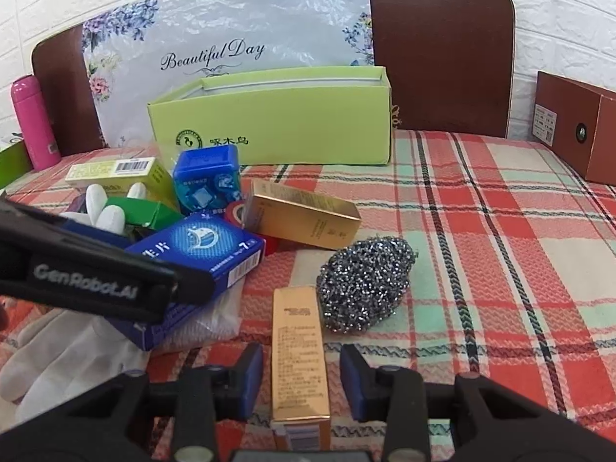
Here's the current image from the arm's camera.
Tell me if the larger gold box at <304, 214> is wider than 2 cm. -> Yep
Can you estimate how long the larger gold box at <304, 214> is (centimetres)? -> 8.4
From where this photo was taken, how far away is the pink bottle (centimetres)? -> 50.5
Which is nearest the camera out of the larger gold box at <304, 214> and the slim gold box at <300, 363>? -> slim gold box
Could you work out the distance between the steel scourer at <365, 285> and the slim gold box at <300, 363> (centimetres)? -> 6.0
